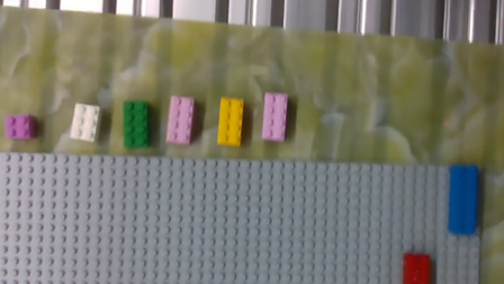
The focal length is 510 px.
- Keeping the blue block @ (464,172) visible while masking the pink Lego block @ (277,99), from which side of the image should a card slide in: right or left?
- left
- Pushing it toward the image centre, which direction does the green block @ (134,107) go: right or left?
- right
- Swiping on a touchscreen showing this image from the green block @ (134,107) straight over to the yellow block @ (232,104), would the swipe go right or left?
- right
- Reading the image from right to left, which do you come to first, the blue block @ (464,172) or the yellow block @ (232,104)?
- the blue block
